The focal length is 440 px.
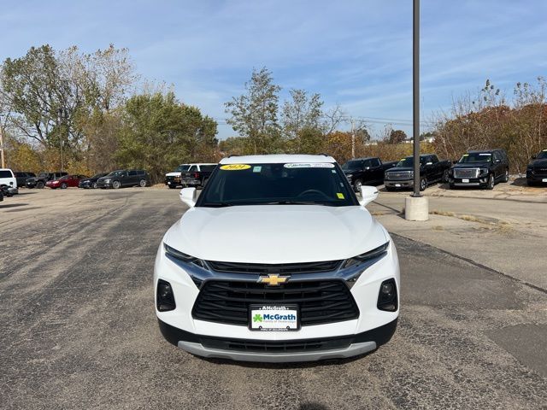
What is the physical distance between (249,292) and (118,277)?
4.07m

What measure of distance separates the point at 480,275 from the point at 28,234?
10180 mm

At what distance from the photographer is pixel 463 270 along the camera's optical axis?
6406mm

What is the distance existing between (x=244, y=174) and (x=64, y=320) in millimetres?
2450

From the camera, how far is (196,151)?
49.4 metres

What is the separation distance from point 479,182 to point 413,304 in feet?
60.5

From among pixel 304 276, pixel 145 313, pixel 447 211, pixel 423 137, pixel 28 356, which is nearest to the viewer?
pixel 304 276

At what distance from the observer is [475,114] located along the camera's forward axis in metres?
31.3

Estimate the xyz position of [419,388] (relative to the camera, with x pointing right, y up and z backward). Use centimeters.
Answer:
(105, -132, -313)

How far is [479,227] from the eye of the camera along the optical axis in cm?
1044

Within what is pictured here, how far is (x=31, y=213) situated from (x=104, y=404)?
52.4 feet

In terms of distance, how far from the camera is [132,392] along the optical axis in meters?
3.13

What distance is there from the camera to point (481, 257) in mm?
7230

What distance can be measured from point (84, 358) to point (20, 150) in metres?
67.6

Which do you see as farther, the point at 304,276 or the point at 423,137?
the point at 423,137

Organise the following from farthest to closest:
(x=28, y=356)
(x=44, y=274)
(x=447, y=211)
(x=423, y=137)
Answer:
(x=423, y=137), (x=447, y=211), (x=44, y=274), (x=28, y=356)

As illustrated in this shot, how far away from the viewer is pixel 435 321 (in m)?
4.42

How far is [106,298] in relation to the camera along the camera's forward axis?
17.5 feet

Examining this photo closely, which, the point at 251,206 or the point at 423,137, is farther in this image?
the point at 423,137

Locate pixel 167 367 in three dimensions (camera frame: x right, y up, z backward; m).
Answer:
(-0.85, -1.31, -3.50)

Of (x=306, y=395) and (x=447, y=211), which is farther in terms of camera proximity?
(x=447, y=211)

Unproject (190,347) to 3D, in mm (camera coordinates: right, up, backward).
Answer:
(-572, -978, -2996)

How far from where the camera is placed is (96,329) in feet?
14.3
